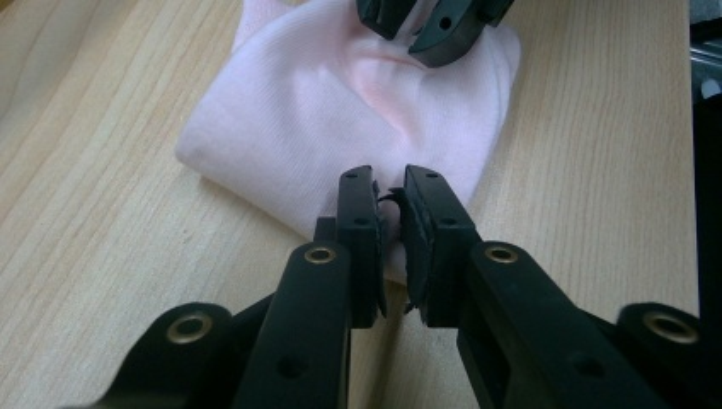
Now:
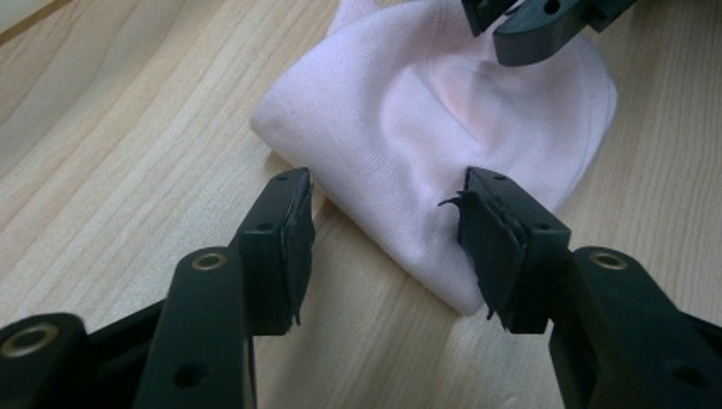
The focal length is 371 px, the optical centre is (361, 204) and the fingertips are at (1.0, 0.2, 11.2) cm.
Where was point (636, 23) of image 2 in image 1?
out of view
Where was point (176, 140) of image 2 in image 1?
[98, 154]
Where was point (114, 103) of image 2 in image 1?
[33, 127]
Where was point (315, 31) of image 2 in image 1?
[223, 29]
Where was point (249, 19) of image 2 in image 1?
[157, 25]
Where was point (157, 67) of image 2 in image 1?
[71, 85]
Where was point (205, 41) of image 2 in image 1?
[116, 53]
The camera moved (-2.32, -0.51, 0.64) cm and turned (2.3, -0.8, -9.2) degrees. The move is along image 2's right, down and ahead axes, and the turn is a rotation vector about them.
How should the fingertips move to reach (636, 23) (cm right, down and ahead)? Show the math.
Match in image 1: out of view, so can't triangulate
Estimated depth ≈ 16.1 cm
Right of the camera ≈ 12.1 cm
Down from the camera ≈ -8.0 cm
Offset = (right, down, depth) − fingertips = (12.1, -8.0, 16.1) − (1.0, 0.2, 11.2) = (11.1, -8.2, 4.9) cm
Between the fingers? no
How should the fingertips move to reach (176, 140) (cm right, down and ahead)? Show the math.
Match in image 1: (98, 154)
Lens distortion: small
Without the rotation = (98, 154) rotated by (-2.3, 0.8, 9.2) degrees = (117, 129)
Parallax in x = 117 − 176 = -59 px
Pixels from centre = 117 − 361 = -244 px
Depth = (focal length × move right − pixels from centre × move ahead) / parallax = (371 × (-2.32) − (-244) × 0.64) / (-59) = (-860.72 − (-156.16)) / (-59) = -704.56 / (-59) = 11.9 cm
Right of the camera = (x − centre x) × depth / focal length = (176 − 361) × 11.9 / 371 = -5.9 cm
Down from the camera = (y − centre y) × depth / focal length = (140 − 204) × 11.9 / 371 = -2.1 cm
Offset = (right, down, depth) − fingertips = (-5.9, -2.1, 11.9) − (1.0, 0.2, 11.2) = (-6.9, -2.3, 0.7) cm
Between the fingers? no
